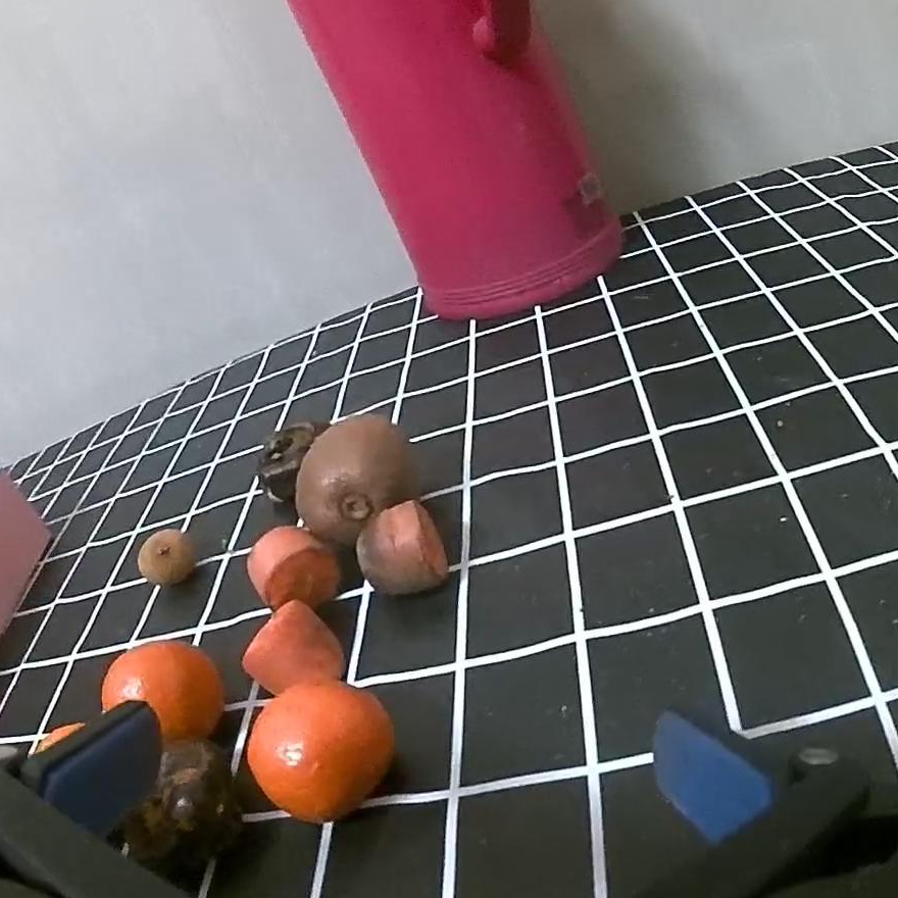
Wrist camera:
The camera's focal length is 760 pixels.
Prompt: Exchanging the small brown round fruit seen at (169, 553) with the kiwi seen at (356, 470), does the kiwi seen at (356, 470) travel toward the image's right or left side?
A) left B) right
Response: A

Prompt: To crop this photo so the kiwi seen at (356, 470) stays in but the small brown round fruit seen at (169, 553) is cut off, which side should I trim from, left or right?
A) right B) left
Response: B

